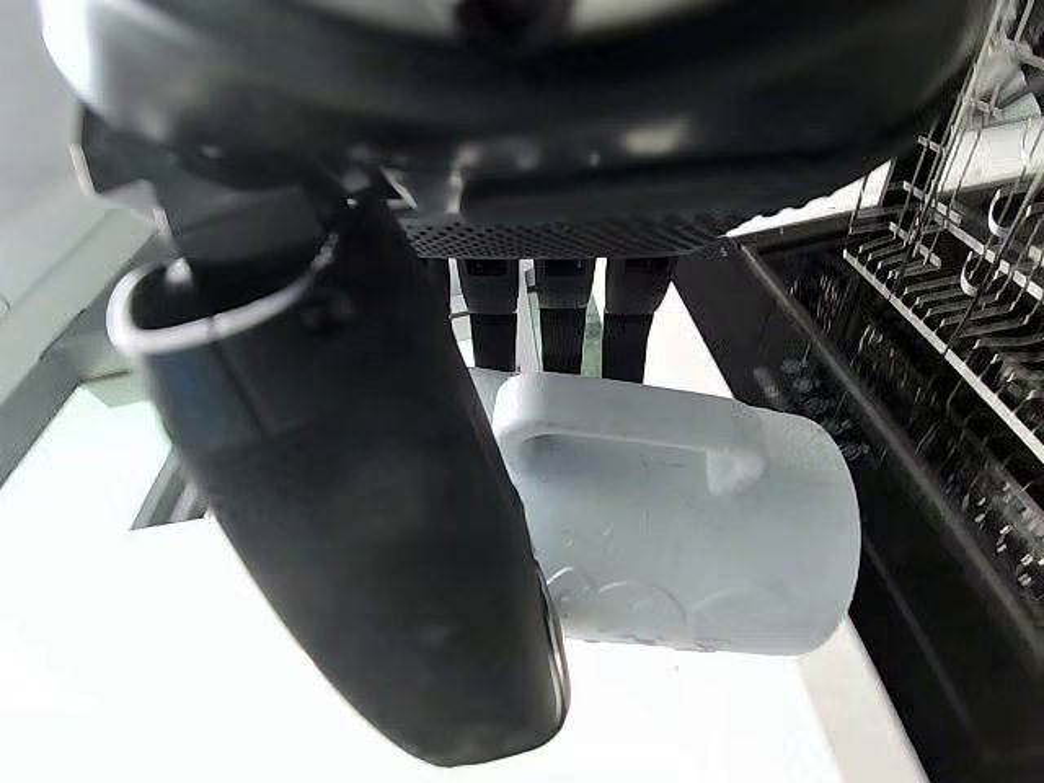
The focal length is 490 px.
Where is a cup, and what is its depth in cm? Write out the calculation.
Pixel: (685, 521)
Edge pixels: (661, 645), (684, 390)
Span in the image = sqrt((684 - 661)**2 + (645 - 390)**2) = 256 px
Real span ~ 5.8 cm
Depth = focal length * real span / span in the image = 490 * 5.8 / 256 = 11.1 cm
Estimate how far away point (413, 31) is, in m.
0.038
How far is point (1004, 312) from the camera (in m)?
0.465
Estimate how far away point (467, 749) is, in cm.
7.3
